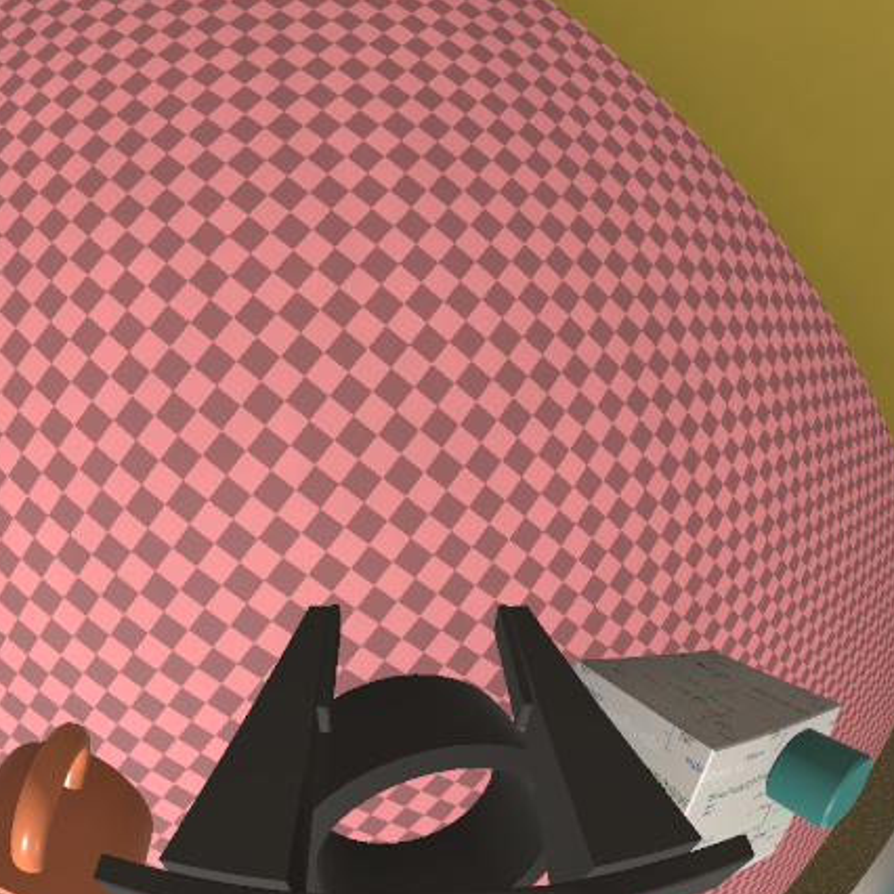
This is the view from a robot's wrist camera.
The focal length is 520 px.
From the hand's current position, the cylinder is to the right.
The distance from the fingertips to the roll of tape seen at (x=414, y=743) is 3.7 cm.
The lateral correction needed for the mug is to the left.
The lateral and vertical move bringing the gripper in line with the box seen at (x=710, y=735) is 8.8 cm right and 3.1 cm down.
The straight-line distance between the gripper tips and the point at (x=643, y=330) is 14.4 cm.
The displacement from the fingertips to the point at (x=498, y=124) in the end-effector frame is 3.6 cm right, 14.4 cm up and 10.6 cm forward.
